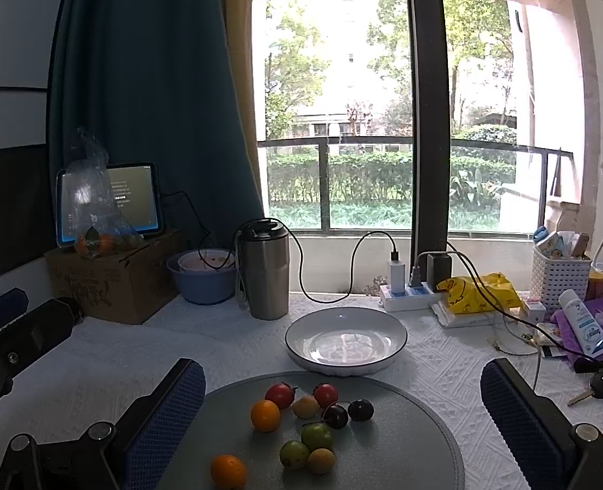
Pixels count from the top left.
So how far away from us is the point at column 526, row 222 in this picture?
191 cm

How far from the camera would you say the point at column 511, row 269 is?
185 cm

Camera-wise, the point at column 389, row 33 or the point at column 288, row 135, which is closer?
the point at column 389, row 33

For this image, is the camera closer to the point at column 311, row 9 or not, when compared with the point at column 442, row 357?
no

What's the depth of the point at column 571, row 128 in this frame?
153 cm

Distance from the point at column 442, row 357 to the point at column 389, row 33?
184 cm

